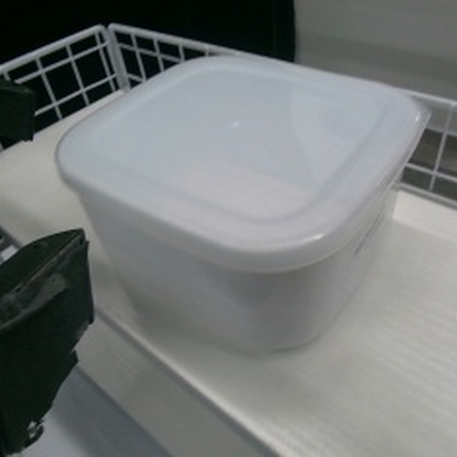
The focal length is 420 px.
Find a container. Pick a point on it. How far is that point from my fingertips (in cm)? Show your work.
Where the fingertips would meet: at (273, 248), depth ≈ 11.2 cm
Container: at (230, 170), depth ≈ 15.0 cm
Forward = object depth - fingertip depth = 15.0 - 11.2 = 3.8 cm
Right of the fingertips ≈ -1.2 cm
Down from the fingertips ≈ -2.5 cm
Straight-line distance = sqrt(forward^2 + right^2 + down^2) = sqrt(3.8^2 + (-1.2)^2 + (-2.5)^2) = 4.7 cm
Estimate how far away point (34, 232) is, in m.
0.228
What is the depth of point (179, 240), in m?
0.134
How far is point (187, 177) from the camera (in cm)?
14.8
